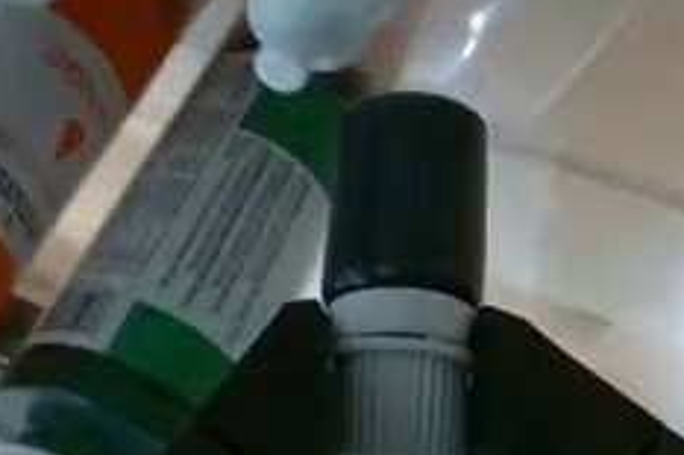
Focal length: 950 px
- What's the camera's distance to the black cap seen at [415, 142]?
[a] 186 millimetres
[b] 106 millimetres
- b
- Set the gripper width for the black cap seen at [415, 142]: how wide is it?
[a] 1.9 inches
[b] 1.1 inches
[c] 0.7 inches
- c
